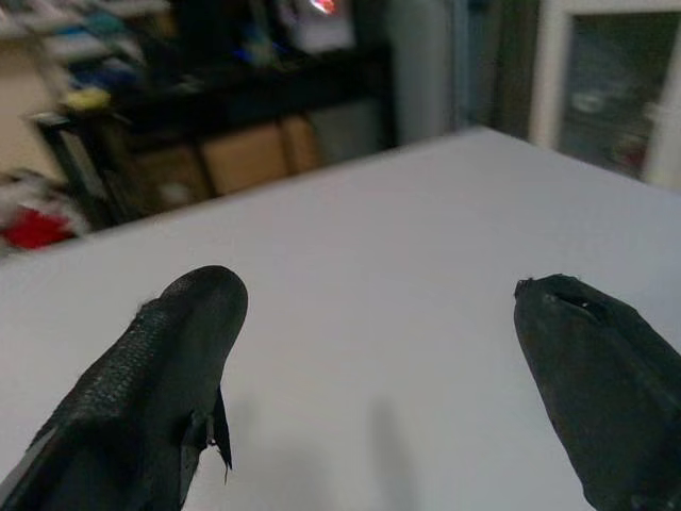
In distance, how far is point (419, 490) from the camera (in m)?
0.221

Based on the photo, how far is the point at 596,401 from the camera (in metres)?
0.074

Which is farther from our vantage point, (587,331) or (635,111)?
(635,111)

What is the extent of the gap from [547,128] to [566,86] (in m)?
0.089

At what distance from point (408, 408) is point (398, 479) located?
46mm

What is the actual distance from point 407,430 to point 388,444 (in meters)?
0.014

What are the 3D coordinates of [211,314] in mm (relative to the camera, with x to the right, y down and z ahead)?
(-26, 12, 84)

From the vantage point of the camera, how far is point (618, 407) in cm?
6.9

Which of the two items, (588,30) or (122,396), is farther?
(588,30)

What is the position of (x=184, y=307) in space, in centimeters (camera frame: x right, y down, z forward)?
(-2.8, 0.9, 7.7)

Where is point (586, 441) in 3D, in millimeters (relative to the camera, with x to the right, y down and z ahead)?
(43, 33, 77)

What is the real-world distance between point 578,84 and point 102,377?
1064 mm

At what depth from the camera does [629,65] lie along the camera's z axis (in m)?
0.836

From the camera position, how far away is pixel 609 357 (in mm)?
71

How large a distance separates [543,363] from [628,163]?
3.230 feet

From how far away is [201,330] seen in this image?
0.078m

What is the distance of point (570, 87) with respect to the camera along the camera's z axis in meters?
0.914

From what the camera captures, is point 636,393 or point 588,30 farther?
point 588,30

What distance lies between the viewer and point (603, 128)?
905 mm

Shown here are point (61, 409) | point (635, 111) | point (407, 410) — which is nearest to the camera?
point (61, 409)

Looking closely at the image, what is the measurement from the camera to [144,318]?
0.237 feet

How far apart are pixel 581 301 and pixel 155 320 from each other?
0.076 m

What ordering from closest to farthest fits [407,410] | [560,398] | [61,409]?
[61,409] → [560,398] → [407,410]
